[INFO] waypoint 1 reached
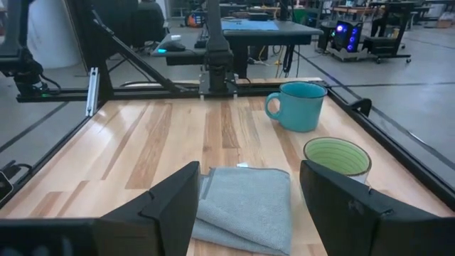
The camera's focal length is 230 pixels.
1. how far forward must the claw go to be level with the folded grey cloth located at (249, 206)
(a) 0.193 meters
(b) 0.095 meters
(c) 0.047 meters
(a) 0.193 meters
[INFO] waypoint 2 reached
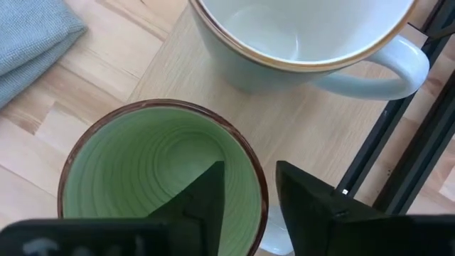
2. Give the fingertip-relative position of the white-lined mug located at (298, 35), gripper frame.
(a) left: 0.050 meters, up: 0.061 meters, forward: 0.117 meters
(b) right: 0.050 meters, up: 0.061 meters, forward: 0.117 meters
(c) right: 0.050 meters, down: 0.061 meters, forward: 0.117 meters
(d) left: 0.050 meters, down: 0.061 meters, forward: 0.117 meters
(b) right: 0.050 meters, up: 0.061 meters, forward: 0.117 meters
